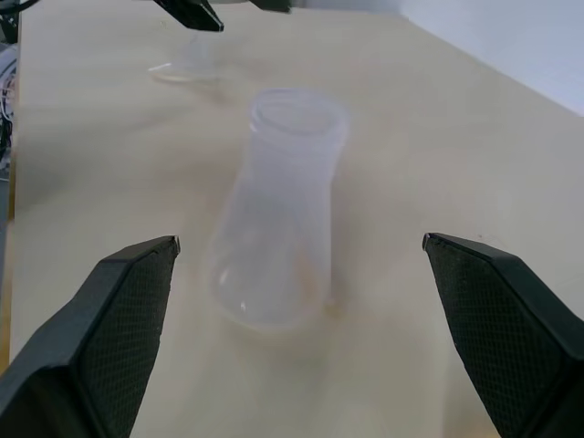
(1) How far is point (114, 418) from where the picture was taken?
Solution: about 6.3 cm
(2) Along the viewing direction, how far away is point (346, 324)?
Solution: about 19.5 cm
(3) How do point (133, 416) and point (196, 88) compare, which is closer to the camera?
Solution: point (133, 416)
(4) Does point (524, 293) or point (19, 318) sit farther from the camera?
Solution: point (19, 318)
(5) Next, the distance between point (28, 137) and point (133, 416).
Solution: about 30.0 cm
